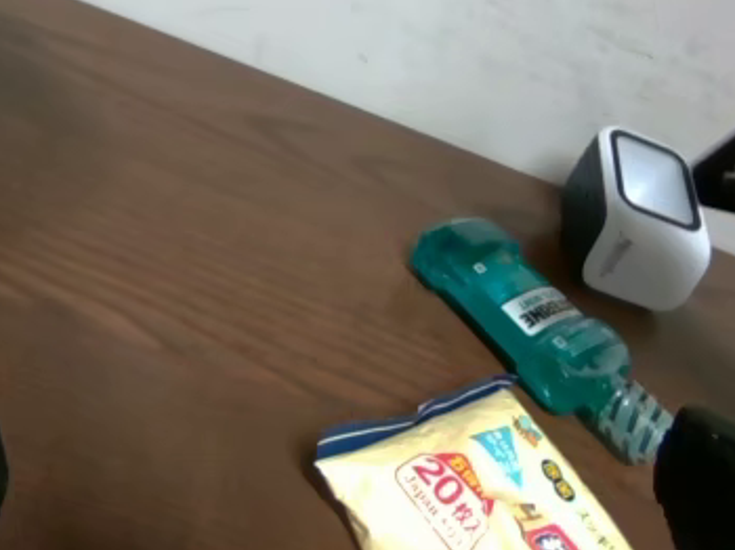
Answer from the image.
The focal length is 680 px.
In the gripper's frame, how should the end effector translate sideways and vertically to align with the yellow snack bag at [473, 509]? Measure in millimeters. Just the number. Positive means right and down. [+58, +143]
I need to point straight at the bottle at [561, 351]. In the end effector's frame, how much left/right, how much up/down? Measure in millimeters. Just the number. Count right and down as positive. [+134, +166]
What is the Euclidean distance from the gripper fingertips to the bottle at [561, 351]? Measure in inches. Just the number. 12
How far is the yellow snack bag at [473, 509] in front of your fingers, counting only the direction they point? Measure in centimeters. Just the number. 11
